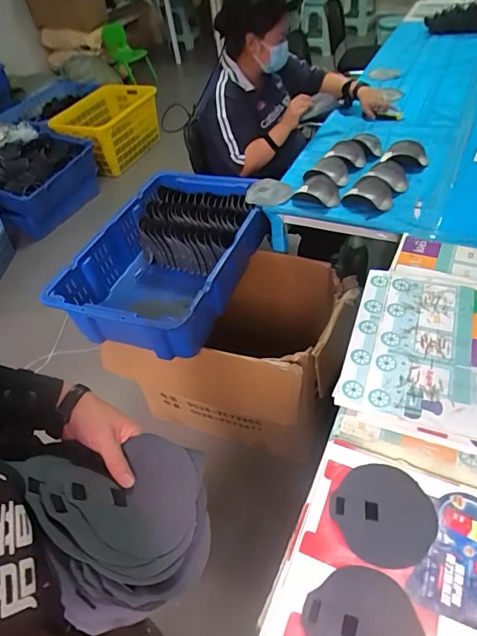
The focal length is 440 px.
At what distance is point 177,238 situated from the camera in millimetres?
1348

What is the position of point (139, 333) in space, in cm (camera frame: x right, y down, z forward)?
(-25.2, 3.8, 111.1)

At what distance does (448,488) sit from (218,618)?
0.97m

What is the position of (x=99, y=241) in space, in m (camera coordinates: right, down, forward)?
(-0.443, -0.243, 1.399)

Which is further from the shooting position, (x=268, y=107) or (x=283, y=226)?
(x=268, y=107)

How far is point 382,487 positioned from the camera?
0.70 metres

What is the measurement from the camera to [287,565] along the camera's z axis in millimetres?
641

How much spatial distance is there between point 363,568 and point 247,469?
0.95 meters

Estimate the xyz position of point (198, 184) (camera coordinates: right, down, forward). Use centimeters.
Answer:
(-14.1, -47.2, 155.4)

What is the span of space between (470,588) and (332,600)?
0.19 metres

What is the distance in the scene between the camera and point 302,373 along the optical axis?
1.10m

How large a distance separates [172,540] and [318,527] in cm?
29.9

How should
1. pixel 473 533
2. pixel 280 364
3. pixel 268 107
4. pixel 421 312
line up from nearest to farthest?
pixel 473 533 → pixel 421 312 → pixel 280 364 → pixel 268 107

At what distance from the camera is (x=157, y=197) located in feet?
5.25

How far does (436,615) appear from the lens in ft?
1.89

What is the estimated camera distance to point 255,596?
4.498ft

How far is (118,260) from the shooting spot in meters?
1.46

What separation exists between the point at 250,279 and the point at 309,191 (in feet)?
1.08

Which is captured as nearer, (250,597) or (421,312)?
(421,312)

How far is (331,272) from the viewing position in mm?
1370

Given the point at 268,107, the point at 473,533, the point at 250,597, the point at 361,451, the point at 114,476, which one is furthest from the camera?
the point at 268,107

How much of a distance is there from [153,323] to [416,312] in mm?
599

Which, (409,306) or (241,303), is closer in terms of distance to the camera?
(409,306)
